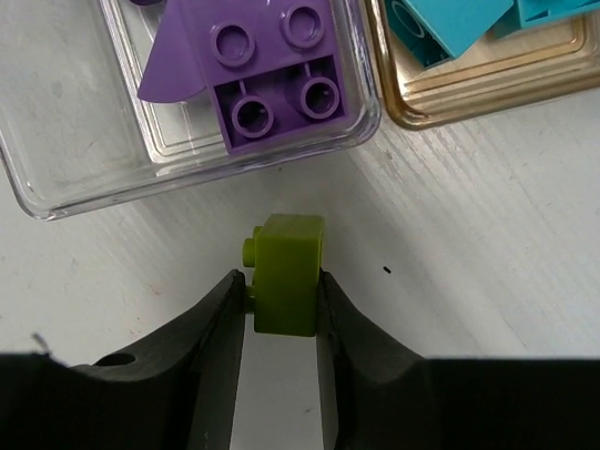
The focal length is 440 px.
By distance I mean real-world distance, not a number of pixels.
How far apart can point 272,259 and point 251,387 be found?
2.85 inches

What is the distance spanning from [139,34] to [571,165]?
15.2cm

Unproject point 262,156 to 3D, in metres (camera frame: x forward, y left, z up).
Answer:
(0.092, 0.008, 0.014)

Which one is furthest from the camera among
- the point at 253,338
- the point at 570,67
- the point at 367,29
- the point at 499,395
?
the point at 253,338

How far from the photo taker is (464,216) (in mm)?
153

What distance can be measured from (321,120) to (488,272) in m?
0.093

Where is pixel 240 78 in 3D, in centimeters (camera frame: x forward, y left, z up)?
(9.8, 1.3, 3.3)

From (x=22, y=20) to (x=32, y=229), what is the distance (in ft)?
0.244

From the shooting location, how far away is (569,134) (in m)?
0.144

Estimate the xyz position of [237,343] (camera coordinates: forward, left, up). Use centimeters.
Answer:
(12.1, 1.7, -3.3)

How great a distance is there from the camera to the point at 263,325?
134 millimetres

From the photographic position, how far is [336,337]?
0.292 ft

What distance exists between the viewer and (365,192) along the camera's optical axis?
153mm

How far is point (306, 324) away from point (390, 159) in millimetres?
63

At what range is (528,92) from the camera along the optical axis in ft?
0.276

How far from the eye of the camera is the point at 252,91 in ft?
0.329

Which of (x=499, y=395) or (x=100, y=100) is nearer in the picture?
(x=499, y=395)

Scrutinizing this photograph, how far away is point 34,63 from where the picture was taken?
0.495 feet

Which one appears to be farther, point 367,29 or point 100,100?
point 100,100

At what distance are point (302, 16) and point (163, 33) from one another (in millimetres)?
40

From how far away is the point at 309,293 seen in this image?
13.0 centimetres

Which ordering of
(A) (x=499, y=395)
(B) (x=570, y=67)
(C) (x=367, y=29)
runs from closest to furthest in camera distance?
(A) (x=499, y=395) → (C) (x=367, y=29) → (B) (x=570, y=67)
